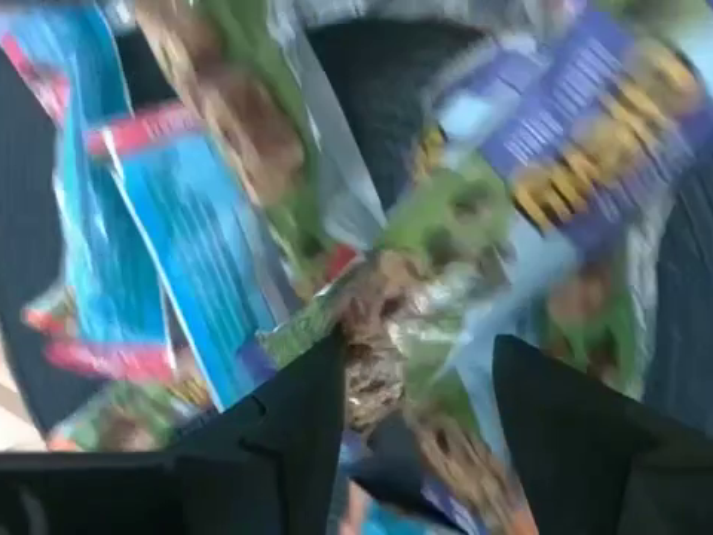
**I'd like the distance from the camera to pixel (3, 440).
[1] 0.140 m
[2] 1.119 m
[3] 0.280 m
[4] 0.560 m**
[3] 0.280 m

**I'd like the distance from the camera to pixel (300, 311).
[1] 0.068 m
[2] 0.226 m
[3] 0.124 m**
[3] 0.124 m

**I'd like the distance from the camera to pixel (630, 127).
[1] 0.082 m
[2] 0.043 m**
[1] 0.082 m

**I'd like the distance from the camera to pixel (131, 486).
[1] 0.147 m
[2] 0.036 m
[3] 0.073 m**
[2] 0.036 m

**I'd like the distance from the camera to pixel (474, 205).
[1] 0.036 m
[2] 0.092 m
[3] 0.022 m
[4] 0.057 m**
[2] 0.092 m

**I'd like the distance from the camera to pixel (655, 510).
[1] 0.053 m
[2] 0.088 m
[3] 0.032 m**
[1] 0.053 m

